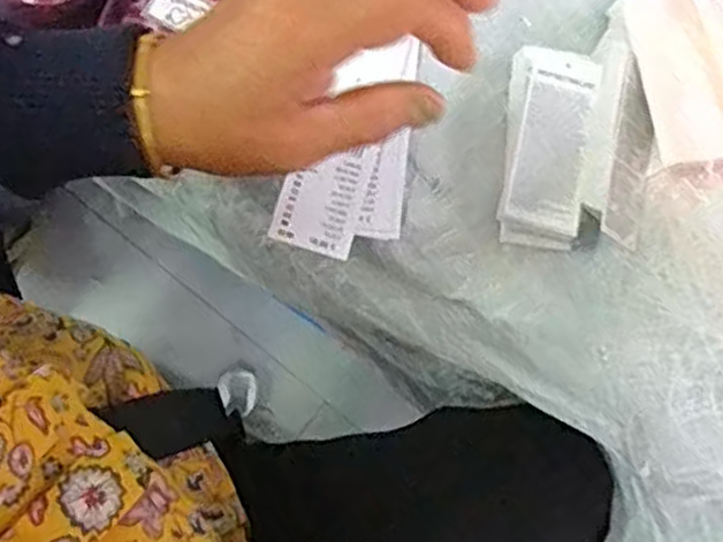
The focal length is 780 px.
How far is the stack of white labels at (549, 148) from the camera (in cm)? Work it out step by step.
Edge pixels: (557, 50), (532, 248)
Physical size ≈ 11.0 cm
Size in the image = √((557 − 532)² + (248 − 50)²) = 200 px
Depth = focal length × physical size / size in the image = 780 × 11.0 / 200 = 42.9 cm
